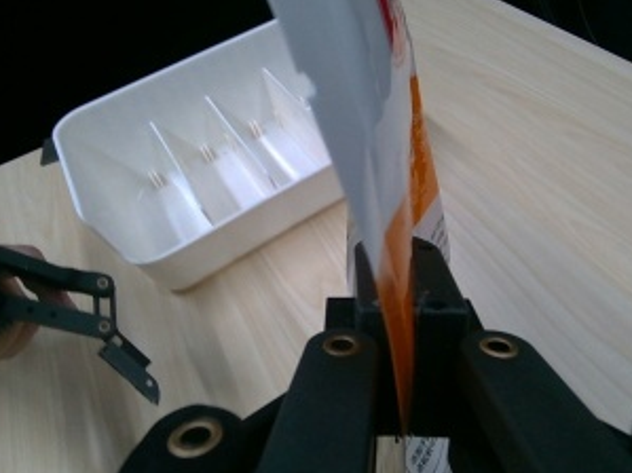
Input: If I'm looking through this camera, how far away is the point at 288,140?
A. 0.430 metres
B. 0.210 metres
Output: A. 0.430 metres
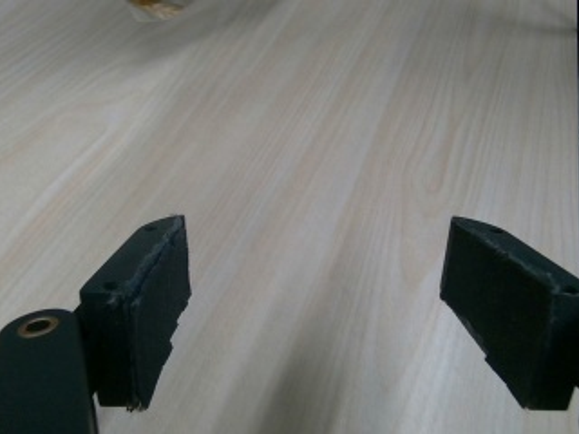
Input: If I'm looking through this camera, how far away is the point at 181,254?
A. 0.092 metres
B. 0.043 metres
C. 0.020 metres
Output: A. 0.092 metres
